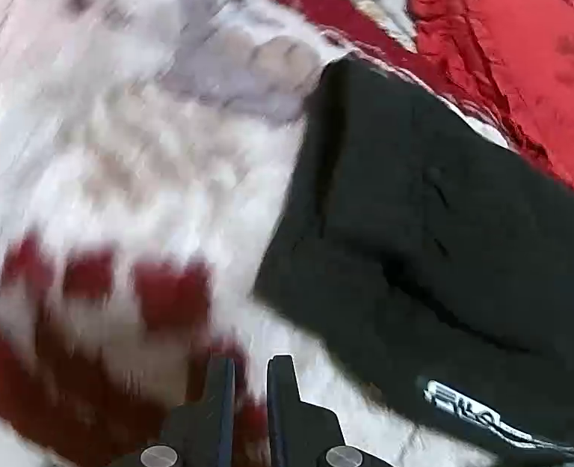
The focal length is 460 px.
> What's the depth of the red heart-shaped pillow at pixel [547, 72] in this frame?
Somewhere near 17.6 inches.
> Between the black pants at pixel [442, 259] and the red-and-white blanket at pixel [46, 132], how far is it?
Straight line: 6.8 inches.
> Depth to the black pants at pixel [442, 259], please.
Looks like 7.7 inches.
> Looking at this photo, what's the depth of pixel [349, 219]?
Around 7.5 inches.
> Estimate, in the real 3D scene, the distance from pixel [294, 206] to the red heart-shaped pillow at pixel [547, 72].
16.7 inches or so.
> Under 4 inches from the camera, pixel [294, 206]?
nope
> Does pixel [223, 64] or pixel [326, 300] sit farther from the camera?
The farther one is pixel [223, 64].
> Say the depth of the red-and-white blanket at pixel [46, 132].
6.3 inches, roughly.
